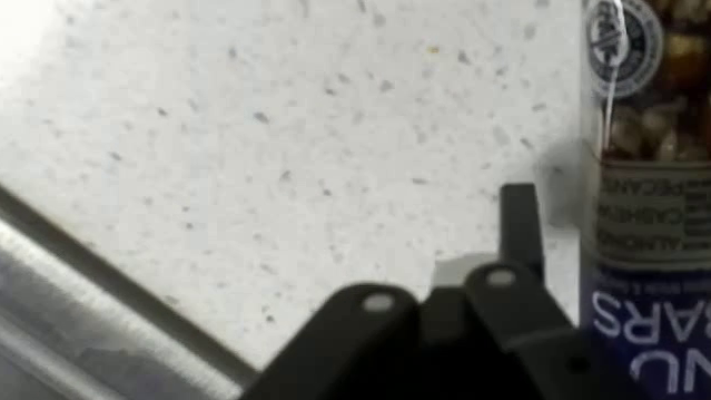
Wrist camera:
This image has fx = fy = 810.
From where this photo was taken, how far away is pixel (x=679, y=394)?
Answer: 16.8 cm
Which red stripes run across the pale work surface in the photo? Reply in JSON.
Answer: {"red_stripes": null, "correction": "The pale surface has no red stripes; it is speckled with small grey flecks."}
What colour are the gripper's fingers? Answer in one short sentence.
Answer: The gripper's fingers are black.
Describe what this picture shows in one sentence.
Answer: A dark gripper reaches over a pale speckled surface, with a package of nut bars at the right and a metallic edge at the lower left.
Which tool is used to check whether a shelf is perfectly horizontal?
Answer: A spirit level
Which sits closer to the camera, pixel (x=397, y=311) or pixel (x=351, y=203), in this frame?
Answer: pixel (x=397, y=311)
